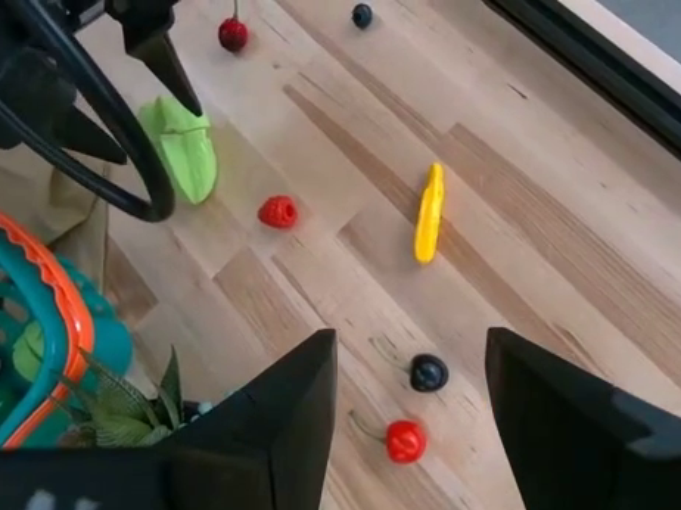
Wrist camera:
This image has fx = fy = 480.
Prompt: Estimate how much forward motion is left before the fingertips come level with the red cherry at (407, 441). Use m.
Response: 0.141 m.

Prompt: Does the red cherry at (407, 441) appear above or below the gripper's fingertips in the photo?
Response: Below.

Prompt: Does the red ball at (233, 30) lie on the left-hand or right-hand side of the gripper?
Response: Left.

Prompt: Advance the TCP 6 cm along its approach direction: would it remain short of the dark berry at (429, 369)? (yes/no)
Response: Yes.

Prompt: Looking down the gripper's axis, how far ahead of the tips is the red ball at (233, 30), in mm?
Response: 297 mm.

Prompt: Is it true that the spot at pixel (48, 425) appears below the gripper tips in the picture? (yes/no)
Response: Yes.

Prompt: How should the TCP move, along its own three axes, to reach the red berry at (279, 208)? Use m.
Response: Left: 0.074 m, down: 0.022 m, forward: 0.223 m.

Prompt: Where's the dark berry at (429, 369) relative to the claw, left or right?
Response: Right.

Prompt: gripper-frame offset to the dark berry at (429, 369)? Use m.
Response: Right: 0.025 m, down: 0.105 m, forward: 0.153 m.

